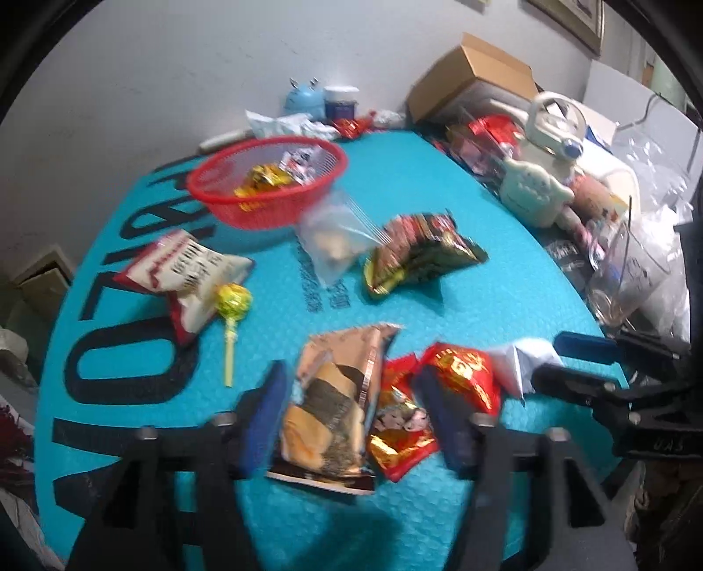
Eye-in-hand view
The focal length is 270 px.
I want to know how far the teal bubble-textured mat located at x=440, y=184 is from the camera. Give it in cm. 33.9 cm
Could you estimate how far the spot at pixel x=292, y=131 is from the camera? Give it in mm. 428 mm
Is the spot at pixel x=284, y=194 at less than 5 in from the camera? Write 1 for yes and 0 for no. 0
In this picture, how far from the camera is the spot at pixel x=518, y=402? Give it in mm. 161 mm
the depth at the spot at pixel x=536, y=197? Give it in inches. 10.3 in
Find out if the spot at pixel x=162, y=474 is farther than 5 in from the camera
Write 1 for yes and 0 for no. 0
